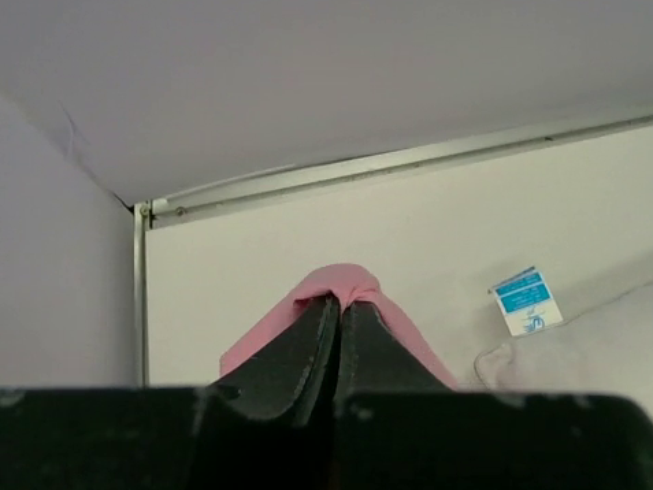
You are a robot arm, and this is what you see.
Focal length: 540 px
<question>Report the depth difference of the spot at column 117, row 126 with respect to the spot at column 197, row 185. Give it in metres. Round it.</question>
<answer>About -0.13m.</answer>
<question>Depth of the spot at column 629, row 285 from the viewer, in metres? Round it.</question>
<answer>It's about 0.55m away.</answer>
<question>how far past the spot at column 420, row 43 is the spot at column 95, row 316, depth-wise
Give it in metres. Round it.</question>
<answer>Something like 0.08m.</answer>
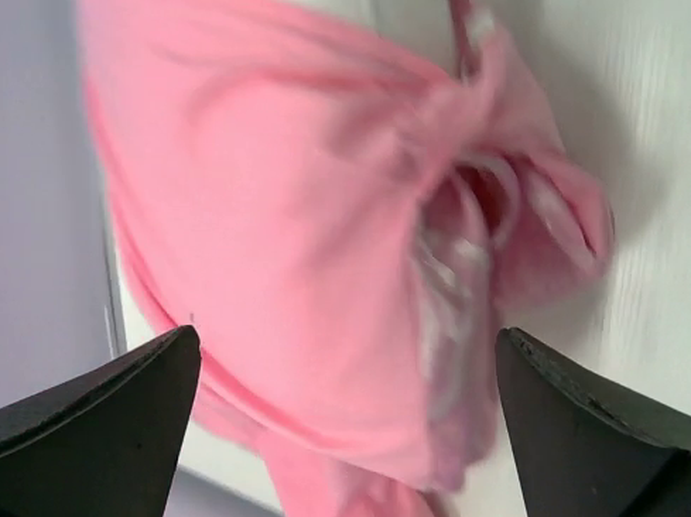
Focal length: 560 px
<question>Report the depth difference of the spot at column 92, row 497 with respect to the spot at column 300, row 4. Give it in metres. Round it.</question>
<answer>About -0.16m.</answer>
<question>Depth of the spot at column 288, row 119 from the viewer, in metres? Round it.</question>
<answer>It's about 0.25m away.</answer>
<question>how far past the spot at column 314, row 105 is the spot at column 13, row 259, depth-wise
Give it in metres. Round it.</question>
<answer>Something like 0.38m.</answer>
